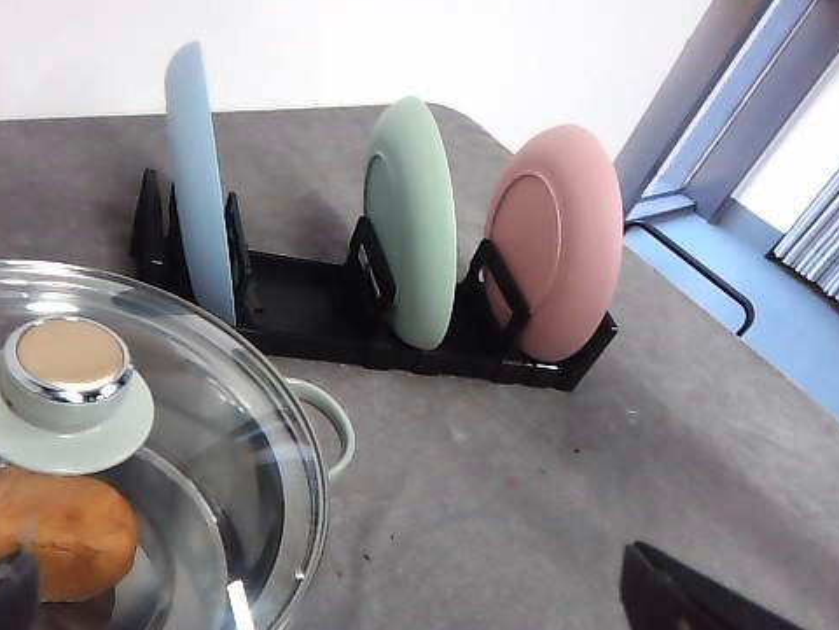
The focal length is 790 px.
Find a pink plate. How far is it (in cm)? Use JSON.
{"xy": [553, 224], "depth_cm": 63.1}
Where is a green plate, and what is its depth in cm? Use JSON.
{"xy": [409, 195], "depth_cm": 57.3}
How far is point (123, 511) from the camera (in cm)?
37.2
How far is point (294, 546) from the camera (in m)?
0.35
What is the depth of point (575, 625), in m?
0.54
